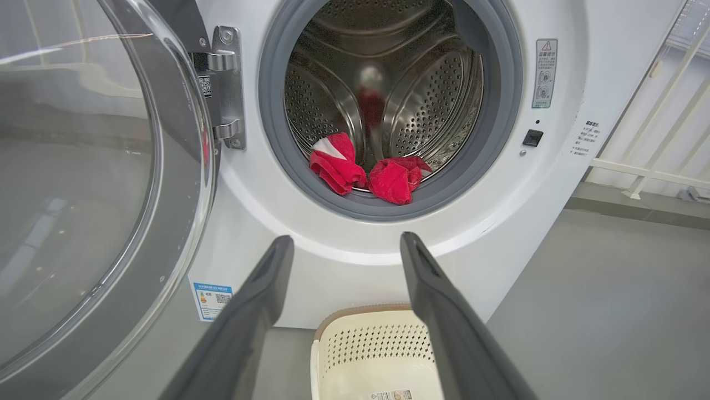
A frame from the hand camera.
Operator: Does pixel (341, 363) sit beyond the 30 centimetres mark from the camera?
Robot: yep
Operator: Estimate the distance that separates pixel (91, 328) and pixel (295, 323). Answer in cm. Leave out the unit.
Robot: 34.9
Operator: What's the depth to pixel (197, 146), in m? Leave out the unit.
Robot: 0.180
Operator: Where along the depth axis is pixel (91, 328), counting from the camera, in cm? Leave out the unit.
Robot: 19.5
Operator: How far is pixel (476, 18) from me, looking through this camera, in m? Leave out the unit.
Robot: 0.295
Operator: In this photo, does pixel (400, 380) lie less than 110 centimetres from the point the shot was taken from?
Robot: yep
